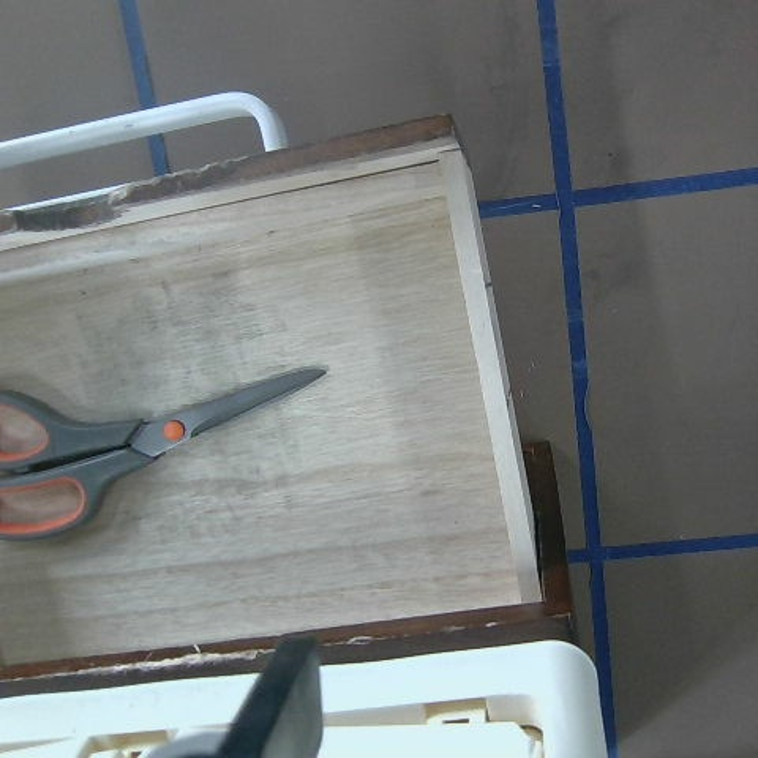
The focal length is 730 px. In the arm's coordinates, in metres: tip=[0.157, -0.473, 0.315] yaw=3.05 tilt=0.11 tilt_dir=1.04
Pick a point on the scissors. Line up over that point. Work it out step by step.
Scissors: pixel (63, 461)
Spot straight below the gripper: (527, 373)
Offset right in the image ≈ -0.233 m
Offset up in the image ≈ -0.017 m
Image right, in the arm's axes = (cos(yaw), sin(yaw)) = (cos(3.05), sin(3.05)) = (-0.996, 0.091)
Image up, in the arm's axes = (-sin(yaw), cos(yaw)) = (-0.091, -0.996)
Move = offset right · image right + offset up · image up = -0.233 · (-0.996, 0.091) + (-0.017) · (-0.091, -0.996) = (0.234, -0.004) m
New position = tip + move = (0.157, -0.473) + (0.234, -0.004) = (0.391, -0.477) m
Length of the move = √(0.234² + (-0.004)²) = 0.234 m
Lined up before moving (within 0.02 m)? 0.234 ≥ 0.02, so no
